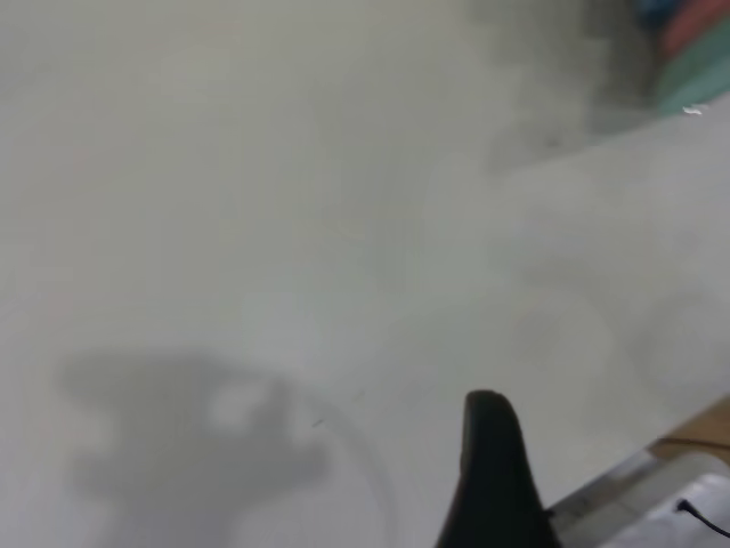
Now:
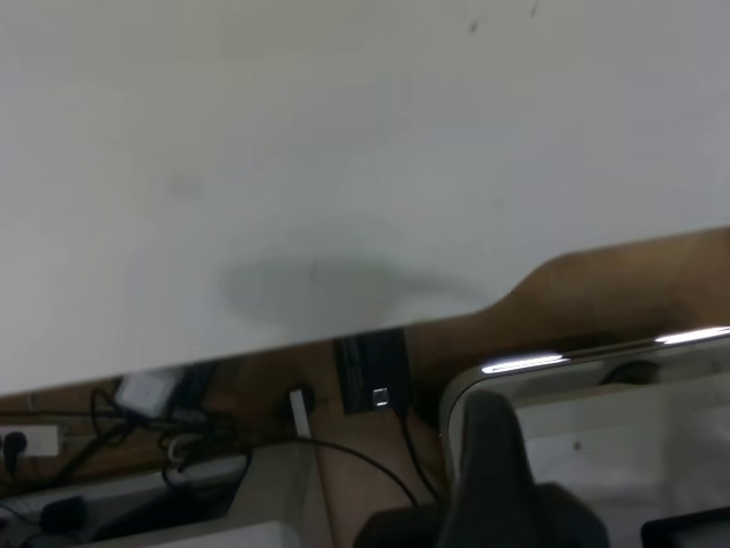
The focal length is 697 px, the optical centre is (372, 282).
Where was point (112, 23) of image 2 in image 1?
out of view
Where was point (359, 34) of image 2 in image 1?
[205, 478]
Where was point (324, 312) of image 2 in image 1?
out of view
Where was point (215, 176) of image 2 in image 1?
out of view
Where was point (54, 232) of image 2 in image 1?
out of view
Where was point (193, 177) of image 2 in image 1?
out of view
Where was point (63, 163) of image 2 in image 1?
out of view
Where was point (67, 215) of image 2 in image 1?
out of view
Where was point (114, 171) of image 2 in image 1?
out of view
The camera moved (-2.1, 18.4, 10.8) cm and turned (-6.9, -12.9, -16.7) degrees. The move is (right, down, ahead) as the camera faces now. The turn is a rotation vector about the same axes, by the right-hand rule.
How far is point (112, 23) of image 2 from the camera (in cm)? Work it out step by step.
Same point in image 1: out of view, so can't triangulate
Depth by eye ≈ 37.2 cm
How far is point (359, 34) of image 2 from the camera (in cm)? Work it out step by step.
Same point in image 1: (205, 478)
Lens distortion: small
With the camera's turn undone = (205, 478) rotated by (6.9, 12.9, 16.7) degrees = (331, 355)
Parallax in y = 355 − 34 = 321 px
Pixels from centre = 355 − 282 = 73 px
Depth = (focal length × move down − pixels from centre × move ahead) ÷ parallax = (697 × 18.4 − 73 × 10.8) ÷ 321 = (12824.8 − 788.4) ÷ 321 = 12036.4 ÷ 321 = 37.5 cm
